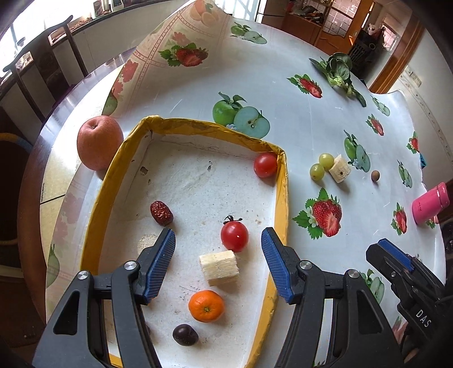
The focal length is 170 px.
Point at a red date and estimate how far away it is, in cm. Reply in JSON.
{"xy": [161, 212], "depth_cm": 17.8}
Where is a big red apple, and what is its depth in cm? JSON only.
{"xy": [99, 141], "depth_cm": 16.6}
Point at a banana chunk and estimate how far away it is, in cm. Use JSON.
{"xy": [218, 267], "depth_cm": 15.0}
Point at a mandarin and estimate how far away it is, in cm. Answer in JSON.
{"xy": [206, 306], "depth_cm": 13.5}
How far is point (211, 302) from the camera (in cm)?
13.8
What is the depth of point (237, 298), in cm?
16.3
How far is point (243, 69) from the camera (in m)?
0.273
